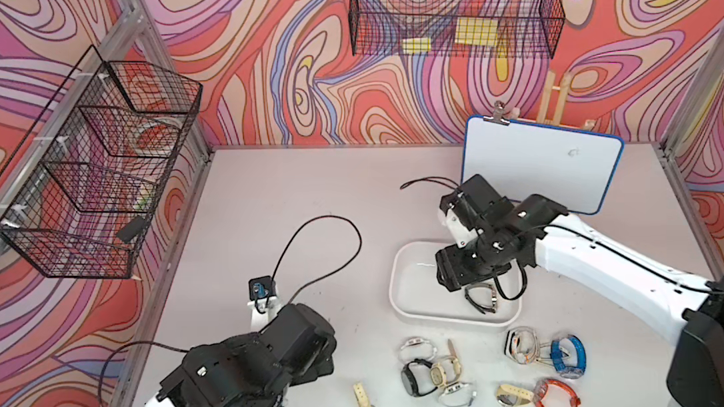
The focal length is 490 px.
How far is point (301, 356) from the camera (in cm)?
54.6
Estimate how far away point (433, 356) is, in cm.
87.8
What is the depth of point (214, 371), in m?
0.479
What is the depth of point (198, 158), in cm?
125.3
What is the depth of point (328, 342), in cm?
56.1
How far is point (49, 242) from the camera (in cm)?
63.7
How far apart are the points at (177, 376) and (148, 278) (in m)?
0.637
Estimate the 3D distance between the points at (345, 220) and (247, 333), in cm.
17.2
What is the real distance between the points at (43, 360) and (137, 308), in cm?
24.7
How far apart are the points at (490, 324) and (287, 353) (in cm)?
44.3
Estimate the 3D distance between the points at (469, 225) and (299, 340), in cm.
28.0
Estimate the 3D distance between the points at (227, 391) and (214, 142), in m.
0.912
